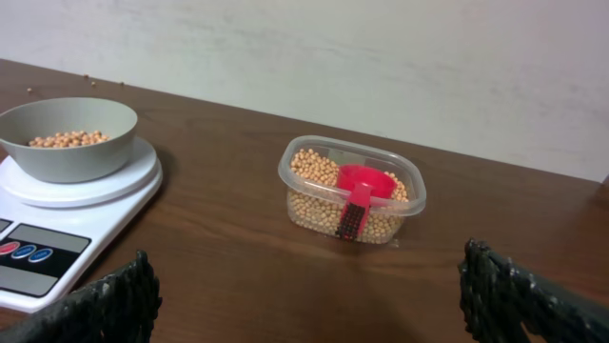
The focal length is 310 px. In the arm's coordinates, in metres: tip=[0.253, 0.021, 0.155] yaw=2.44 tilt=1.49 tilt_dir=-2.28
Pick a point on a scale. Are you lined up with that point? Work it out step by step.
Scale: at (67, 224)
Where the gripper would land, going straight down: below the image
Gap right in the image ≈ -0.195 m
Gap up in the image ≈ 0.148 m
Image right, in the arm's axes = (cos(yaw), sin(yaw)) = (cos(2.44), sin(2.44)) = (-0.764, 0.645)
Image up, in the arm's axes = (-sin(yaw), cos(yaw)) = (-0.645, -0.764)
Move = gap right × image right + gap up × image up = -0.195 × (-0.764, 0.645) + 0.148 × (-0.645, -0.764) = (0.054, -0.239) m
Target = tip + move = (0.253, 0.021) + (0.054, -0.239) = (0.307, -0.218) m
Length of the move = √(0.054² + (-0.239)²) = 0.245 m
Lined up (within 0.02 m)? 0.245 ≥ 0.02, so no
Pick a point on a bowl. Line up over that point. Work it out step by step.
Bowl: at (67, 138)
Where the gripper would land, going straight down: below the image
Gap right in the image ≈ -0.243 m
Gap up in the image ≈ 0.235 m
Image right, in the arm's axes = (cos(yaw), sin(yaw)) = (cos(2.44), sin(2.44)) = (-0.764, 0.645)
Image up, in the arm's axes = (-sin(yaw), cos(yaw)) = (-0.645, -0.764)
Move = gap right × image right + gap up × image up = -0.243 × (-0.764, 0.645) + 0.235 × (-0.645, -0.764) = (0.034, -0.336) m
Target = tip + move = (0.253, 0.021) + (0.034, -0.336) = (0.287, -0.315) m
Length of the move = √(0.034² + (-0.336)²) = 0.338 m
Lined up before the move (within 0.02 m)? 0.338 ≥ 0.02, so no
